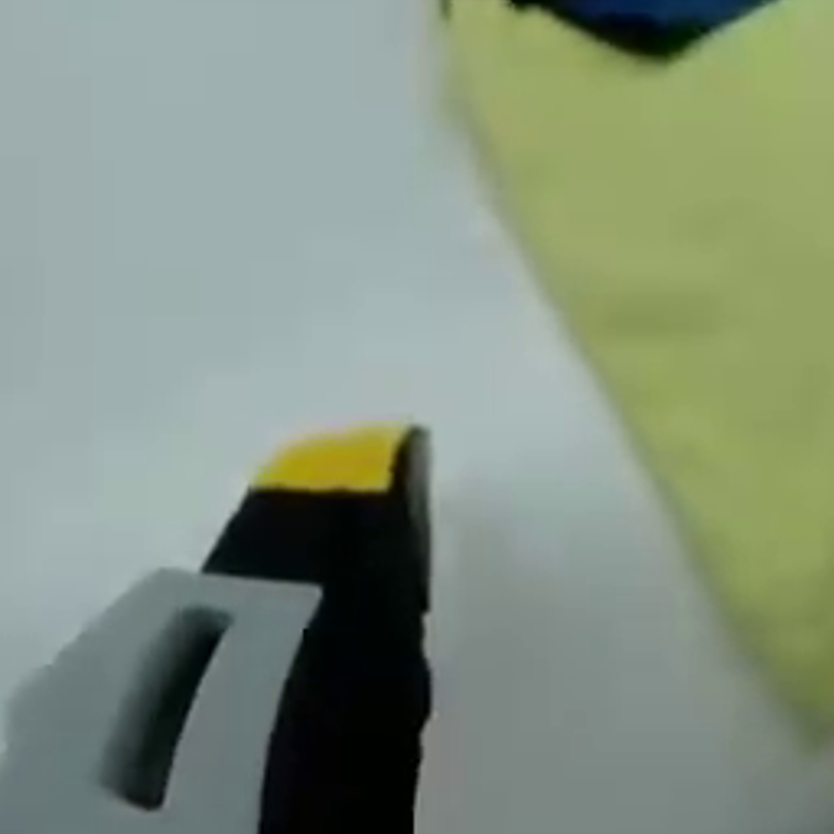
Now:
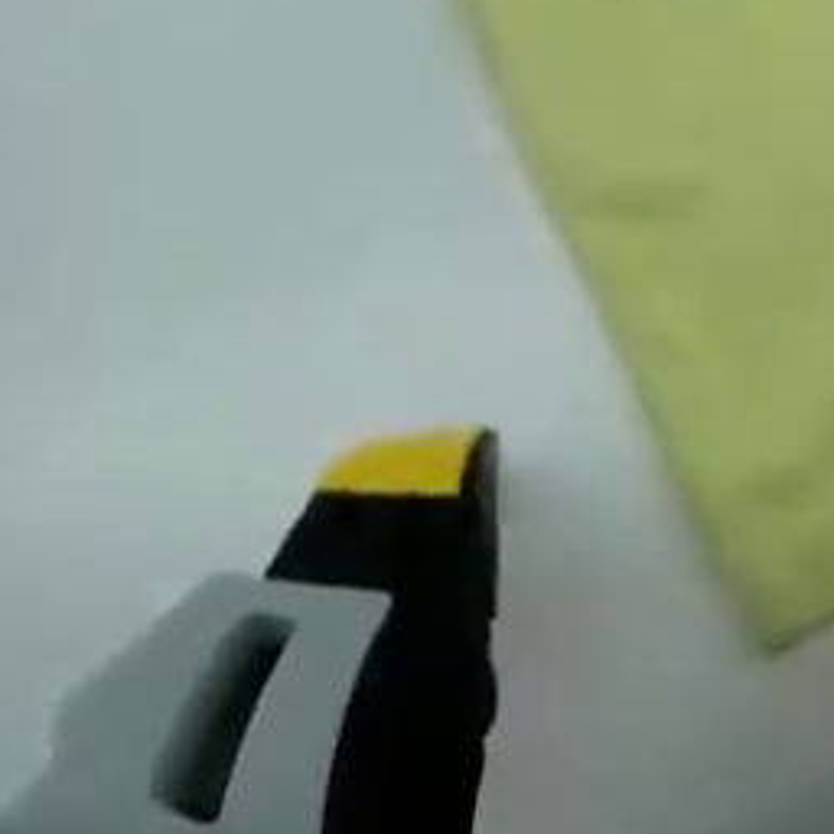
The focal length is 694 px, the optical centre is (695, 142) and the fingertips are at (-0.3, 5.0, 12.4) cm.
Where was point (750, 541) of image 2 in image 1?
[790, 638]
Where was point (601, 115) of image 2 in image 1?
[607, 217]
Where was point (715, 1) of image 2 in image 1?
[713, 78]
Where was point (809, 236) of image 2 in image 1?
[826, 327]
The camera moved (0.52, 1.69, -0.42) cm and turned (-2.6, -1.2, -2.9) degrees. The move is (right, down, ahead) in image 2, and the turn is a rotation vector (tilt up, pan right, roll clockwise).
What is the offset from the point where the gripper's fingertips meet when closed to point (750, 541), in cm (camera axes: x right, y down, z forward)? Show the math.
In image 1: (790, 638)
Lens distortion: too large to triangulate
Estimated depth ≈ 12.1 cm
Right of the camera ≈ 1.1 cm
Down from the camera ≈ 7.9 cm
Offset = (right, down, depth) - fingertips = (1.1, 7.9, 12.1) - (-0.3, 5.0, 12.4) = (1.4, 2.9, -0.3) cm
Between the fingers? no
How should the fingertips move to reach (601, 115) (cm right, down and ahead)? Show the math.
In image 1: (607, 217)
Lens distortion: small
Corrected for the turn = (607, 217) rotated by (2.6, 1.2, 2.9) degrees = (619, 181)
Disparity in y = 181 - 115 = 66 px
Pixels from centre = 181 - 142 = 39 px
Depth = (focal length * move down - pixels from centre * move ahead) / disparity = (694 * 1.69 - 39 * (-0.42)) / 66 = (1172.86 - (-16.38)) / 66 = 1189.24 / 66 = 18.0 cm
Right of the camera = (x - centre x) * depth / focal length = (601 - 695) * 18.0 / 694 = -2.4 cm
Down from the camera = (y - centre y) * depth / focal length = (115 - 142) * 18.0 / 694 = -0.7 cm
Offset = (right, down, depth) - fingertips = (-2.4, -0.7, 18.0) - (-0.3, 5.0, 12.4) = (-2.1, -5.7, 5.6) cm
Between the fingers? no
